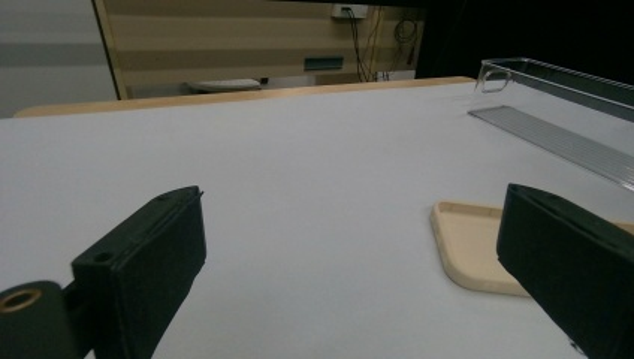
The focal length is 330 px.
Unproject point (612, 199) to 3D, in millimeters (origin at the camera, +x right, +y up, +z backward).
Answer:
(276, -19, -302)

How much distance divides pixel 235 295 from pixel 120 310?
0.133 metres

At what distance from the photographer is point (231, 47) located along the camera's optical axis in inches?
54.56

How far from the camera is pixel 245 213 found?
0.796 ft

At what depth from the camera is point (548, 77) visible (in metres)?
0.435

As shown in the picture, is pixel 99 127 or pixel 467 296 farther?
pixel 99 127

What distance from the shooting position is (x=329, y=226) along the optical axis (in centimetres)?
23.7

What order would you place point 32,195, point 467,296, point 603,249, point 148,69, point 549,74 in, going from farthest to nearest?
point 148,69 > point 549,74 > point 32,195 > point 467,296 > point 603,249

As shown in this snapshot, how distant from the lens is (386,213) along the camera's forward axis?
25.6cm

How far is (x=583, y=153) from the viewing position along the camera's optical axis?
378mm

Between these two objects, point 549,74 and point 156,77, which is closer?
point 549,74

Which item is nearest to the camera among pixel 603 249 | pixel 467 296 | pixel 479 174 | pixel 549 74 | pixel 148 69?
pixel 603 249

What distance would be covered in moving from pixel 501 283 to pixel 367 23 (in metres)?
1.614

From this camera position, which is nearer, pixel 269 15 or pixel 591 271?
pixel 591 271

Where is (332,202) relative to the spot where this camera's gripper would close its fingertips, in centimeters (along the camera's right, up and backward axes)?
(0.2, -1.1, -14.9)

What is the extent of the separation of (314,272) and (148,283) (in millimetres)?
144

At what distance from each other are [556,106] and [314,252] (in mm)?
354

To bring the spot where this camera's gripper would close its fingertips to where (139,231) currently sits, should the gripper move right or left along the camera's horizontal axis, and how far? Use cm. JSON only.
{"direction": "left", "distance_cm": 4.6}

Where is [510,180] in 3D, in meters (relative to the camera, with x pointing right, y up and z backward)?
(0.189, -0.001, -0.316)

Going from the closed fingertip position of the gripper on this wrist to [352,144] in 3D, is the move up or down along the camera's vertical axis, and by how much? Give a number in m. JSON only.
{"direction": "up", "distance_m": 0.046}

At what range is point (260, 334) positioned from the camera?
0.164m

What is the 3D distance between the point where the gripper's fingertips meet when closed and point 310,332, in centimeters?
9.1

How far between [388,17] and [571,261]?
5.816 ft

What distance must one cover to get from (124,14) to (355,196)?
1303mm

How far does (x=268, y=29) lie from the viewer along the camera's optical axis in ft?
4.615

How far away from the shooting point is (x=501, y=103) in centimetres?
43.5

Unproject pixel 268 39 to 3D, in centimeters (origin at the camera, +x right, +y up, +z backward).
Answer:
(-21.9, 62.0, -143.2)
